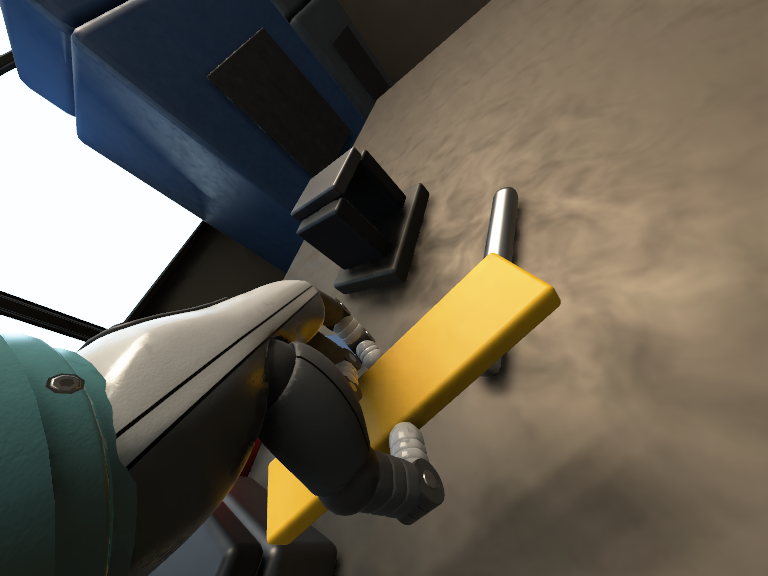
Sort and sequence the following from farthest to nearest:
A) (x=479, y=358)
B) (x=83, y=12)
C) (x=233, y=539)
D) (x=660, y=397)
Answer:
(x=83, y=12) > (x=233, y=539) > (x=660, y=397) > (x=479, y=358)

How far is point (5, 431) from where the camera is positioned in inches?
1.25

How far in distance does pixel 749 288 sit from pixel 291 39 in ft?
6.381

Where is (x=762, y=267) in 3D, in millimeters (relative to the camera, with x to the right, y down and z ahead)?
(227, -12, 167)

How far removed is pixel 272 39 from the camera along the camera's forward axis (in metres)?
1.334

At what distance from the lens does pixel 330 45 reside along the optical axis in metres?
1.867

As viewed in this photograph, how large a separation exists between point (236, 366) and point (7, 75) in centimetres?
211.5

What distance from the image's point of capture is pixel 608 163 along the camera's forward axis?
0.898 ft

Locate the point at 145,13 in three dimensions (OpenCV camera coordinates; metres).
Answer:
(-0.846, -0.973, 0.986)

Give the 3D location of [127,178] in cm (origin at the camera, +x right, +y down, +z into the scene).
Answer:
(-129.5, -55.3, 140.4)

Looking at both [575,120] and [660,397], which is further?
[575,120]

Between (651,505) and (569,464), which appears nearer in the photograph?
(651,505)

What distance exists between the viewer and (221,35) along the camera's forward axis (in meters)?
1.175

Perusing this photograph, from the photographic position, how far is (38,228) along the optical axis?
1170 millimetres

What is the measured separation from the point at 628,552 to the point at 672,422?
0.073 meters

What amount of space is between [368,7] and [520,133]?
2982 millimetres

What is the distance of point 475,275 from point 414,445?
91mm

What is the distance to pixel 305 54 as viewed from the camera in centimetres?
149.7

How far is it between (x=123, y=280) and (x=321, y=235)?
1.501 m

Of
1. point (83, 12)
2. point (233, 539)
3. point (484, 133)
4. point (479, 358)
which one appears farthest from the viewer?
point (83, 12)

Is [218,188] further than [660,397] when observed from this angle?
Yes

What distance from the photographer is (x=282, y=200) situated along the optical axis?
127.1 cm

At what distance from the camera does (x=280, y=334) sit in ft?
0.292
